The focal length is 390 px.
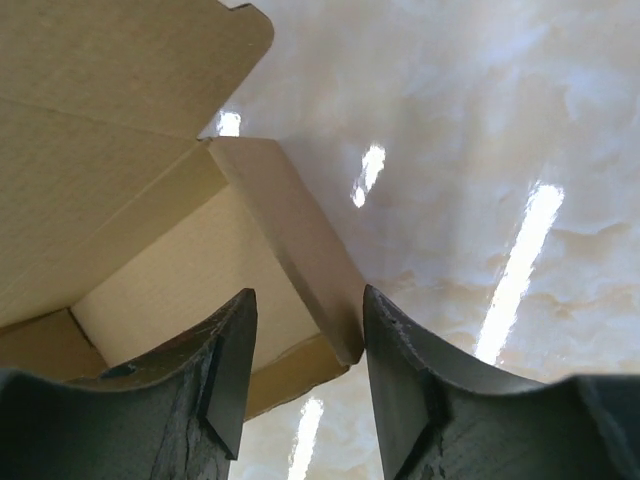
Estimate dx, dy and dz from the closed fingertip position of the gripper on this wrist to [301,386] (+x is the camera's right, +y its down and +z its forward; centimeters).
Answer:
(-0.3, 3.6, 0.3)

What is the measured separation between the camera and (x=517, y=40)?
0.14 metres

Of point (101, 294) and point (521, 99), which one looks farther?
point (101, 294)

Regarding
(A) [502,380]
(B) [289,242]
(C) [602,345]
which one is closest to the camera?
(A) [502,380]

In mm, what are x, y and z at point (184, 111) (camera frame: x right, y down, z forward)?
(-38, -37, 111)

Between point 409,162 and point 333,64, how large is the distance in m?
0.05

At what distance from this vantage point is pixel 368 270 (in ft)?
0.58

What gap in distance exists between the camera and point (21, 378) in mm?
34

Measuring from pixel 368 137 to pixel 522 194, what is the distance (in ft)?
0.21

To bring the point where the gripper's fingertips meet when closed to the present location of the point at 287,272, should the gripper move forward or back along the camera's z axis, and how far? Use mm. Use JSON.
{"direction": "back", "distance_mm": 20}

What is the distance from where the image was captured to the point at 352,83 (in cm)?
15.9

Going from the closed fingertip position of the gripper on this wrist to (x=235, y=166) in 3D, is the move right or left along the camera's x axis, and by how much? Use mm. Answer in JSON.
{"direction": "left", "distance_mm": 24}

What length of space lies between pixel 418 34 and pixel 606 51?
64mm

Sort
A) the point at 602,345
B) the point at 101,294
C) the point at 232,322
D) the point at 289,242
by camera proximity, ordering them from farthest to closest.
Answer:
1. the point at 101,294
2. the point at 602,345
3. the point at 289,242
4. the point at 232,322

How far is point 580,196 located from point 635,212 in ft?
0.06

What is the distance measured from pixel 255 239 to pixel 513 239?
11.3 centimetres

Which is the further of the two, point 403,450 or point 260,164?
point 260,164

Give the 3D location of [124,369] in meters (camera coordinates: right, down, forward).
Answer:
(-0.038, 0.024, 0.075)

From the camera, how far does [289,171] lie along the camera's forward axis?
168 mm

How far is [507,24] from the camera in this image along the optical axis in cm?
13.8

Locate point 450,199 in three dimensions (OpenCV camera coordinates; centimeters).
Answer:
(5.3, -1.8, 15.8)

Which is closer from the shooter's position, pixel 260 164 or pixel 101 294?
pixel 260 164

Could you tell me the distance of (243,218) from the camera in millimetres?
188

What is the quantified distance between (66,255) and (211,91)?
98mm

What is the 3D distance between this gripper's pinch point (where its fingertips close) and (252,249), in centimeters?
5.3

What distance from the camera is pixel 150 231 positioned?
0.19 m

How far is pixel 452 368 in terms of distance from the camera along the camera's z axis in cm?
7.9
